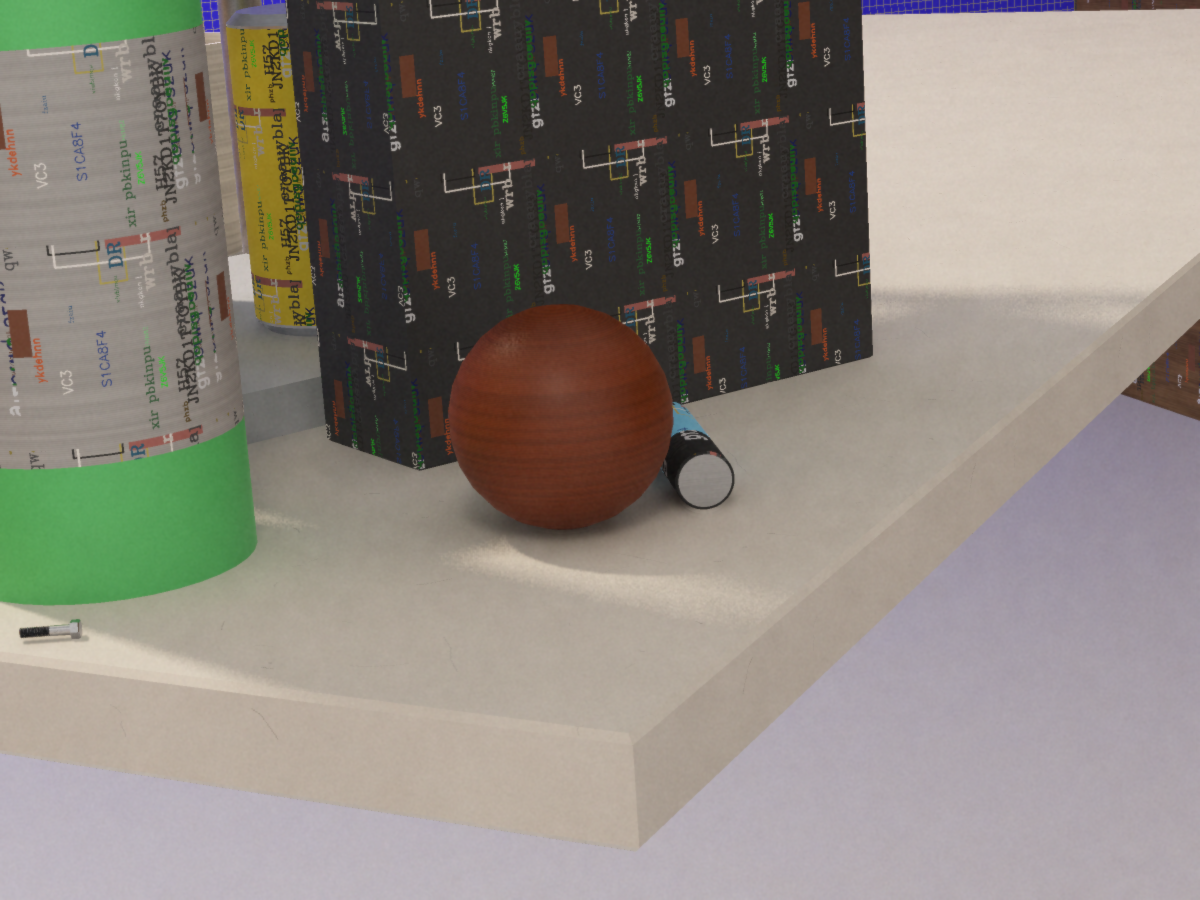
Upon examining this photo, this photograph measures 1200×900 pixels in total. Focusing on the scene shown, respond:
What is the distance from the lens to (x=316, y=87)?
0.786 m

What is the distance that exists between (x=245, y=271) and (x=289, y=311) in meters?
0.151

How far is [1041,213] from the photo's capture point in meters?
1.167

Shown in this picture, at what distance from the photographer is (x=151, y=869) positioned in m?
2.535

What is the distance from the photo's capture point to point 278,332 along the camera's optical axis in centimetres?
92.0

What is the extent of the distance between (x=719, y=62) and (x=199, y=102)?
0.226 metres

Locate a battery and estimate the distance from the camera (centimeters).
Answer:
(696, 463), 71.9 centimeters

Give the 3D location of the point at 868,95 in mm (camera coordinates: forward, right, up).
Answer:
(1641, 185, 244)

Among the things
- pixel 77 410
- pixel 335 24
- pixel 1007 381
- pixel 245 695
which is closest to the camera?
pixel 245 695

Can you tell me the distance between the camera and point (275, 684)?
0.601 meters

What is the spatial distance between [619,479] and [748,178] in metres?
0.198

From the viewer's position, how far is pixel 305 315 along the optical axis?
0.906 m

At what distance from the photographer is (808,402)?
84.0 cm

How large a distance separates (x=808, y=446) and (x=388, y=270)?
0.149m

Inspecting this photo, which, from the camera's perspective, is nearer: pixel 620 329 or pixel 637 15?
pixel 620 329

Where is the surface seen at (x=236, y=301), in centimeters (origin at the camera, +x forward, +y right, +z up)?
(98.8, -15.0, 6.1)

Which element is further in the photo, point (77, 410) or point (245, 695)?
point (77, 410)

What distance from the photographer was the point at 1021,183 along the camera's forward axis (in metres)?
1.255

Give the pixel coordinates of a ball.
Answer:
[560, 416]
